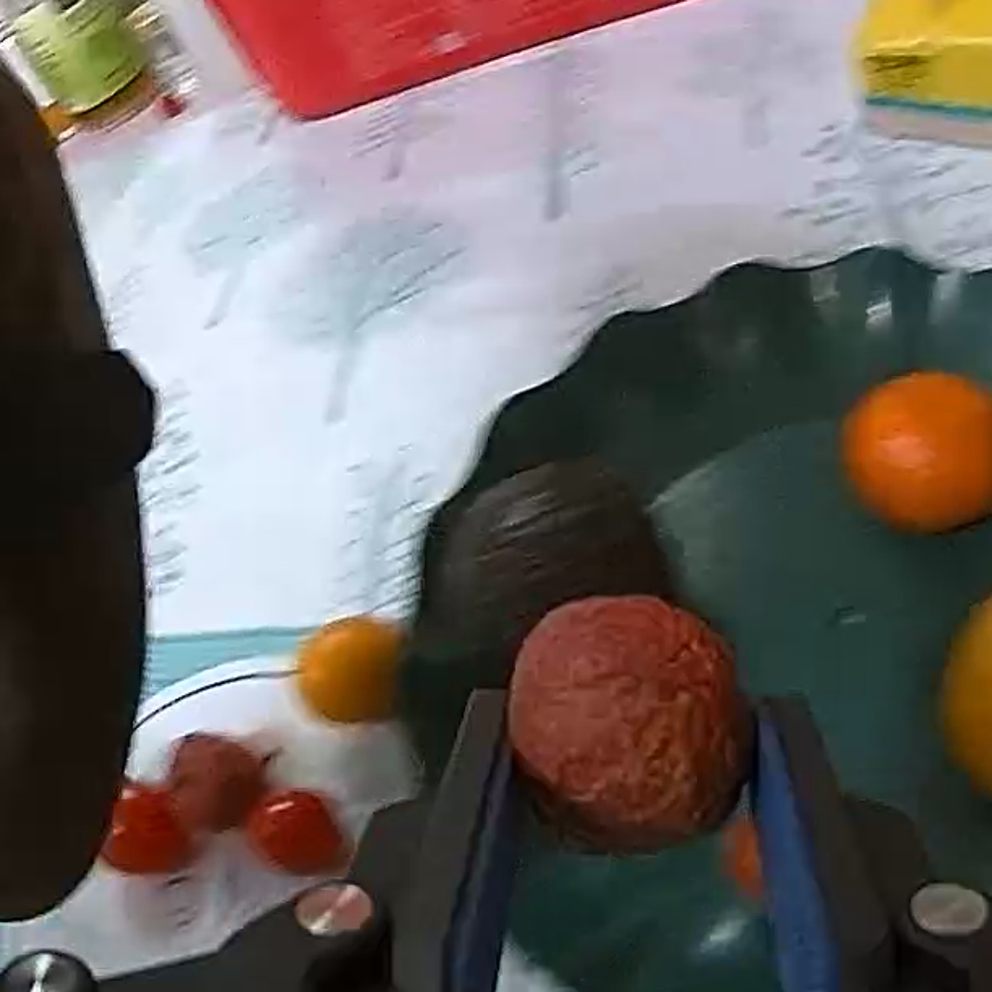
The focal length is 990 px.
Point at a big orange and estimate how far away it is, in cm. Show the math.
Position in the image: (924, 448)
Opposite edges: (929, 372), (929, 532)
Size in the image = 532 - 372 = 160 px
True size ≈ 4.3 cm
Distance = focal length · true size / size in the image = 990 · 4.3 / 160 = 26.6 cm
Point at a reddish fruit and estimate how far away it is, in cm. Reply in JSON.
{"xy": [294, 829], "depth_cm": 25.0}
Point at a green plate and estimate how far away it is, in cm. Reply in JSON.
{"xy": [717, 404], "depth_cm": 31.4}
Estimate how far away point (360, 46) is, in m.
0.481
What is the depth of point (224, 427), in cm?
38.6
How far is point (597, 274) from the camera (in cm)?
38.0
